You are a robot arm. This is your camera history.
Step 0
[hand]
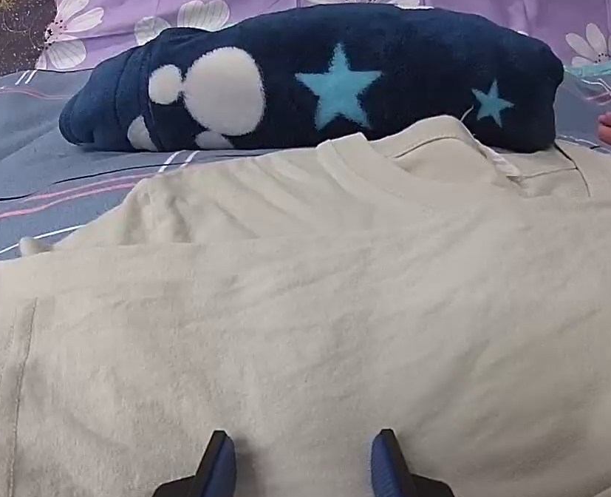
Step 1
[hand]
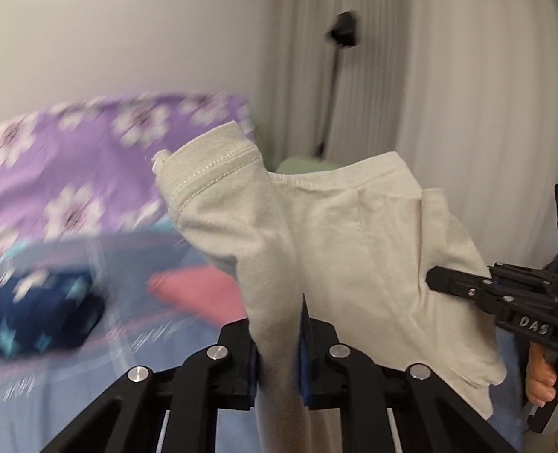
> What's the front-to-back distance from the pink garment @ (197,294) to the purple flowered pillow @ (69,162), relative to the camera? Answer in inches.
The gap is 13.2 inches.
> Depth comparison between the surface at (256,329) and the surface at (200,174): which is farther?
It's the surface at (200,174).
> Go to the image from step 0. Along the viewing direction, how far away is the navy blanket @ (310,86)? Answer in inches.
Approximately 11.2 inches.
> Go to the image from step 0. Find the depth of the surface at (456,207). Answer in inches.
Approximately 7.4 inches.
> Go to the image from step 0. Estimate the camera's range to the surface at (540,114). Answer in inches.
About 9.9 inches from the camera.
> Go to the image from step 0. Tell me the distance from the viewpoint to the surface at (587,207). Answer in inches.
8.1 inches from the camera.
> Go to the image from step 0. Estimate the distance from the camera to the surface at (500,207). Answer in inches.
About 7.3 inches from the camera.
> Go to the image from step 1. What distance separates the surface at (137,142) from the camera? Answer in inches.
It's roughly 36.2 inches from the lens.
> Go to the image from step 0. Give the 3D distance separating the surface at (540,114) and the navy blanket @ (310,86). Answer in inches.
They're about 5.8 inches apart.
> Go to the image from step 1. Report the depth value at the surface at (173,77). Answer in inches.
Its depth is about 42.1 inches.
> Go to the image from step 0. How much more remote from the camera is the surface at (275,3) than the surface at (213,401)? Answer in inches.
By about 25.8 inches.
